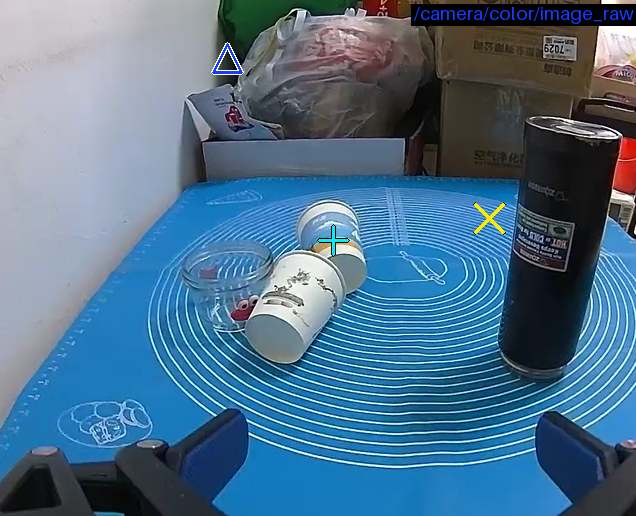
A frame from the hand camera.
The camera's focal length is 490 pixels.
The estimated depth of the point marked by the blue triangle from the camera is 1.039 m.
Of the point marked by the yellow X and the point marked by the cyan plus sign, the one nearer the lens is the point marked by the cyan plus sign.
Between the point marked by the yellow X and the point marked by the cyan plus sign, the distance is 0.294 m.
